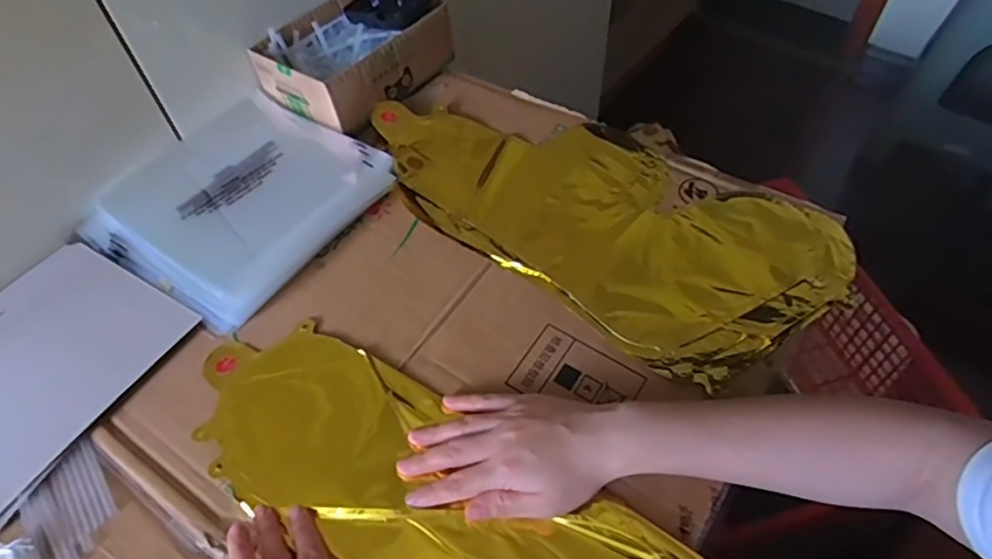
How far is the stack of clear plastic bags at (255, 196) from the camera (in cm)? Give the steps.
Edges: (79, 235), (391, 162)
Physical size ~ 30.8 cm
Apparent size = sqrt((391 - 79)**2 + (235 - 162)**2) = 320 px
Focal length ~ 610 px
Distance = focal length * physical size / apparent size = 610 * 30.8 / 320 = 58.7 cm
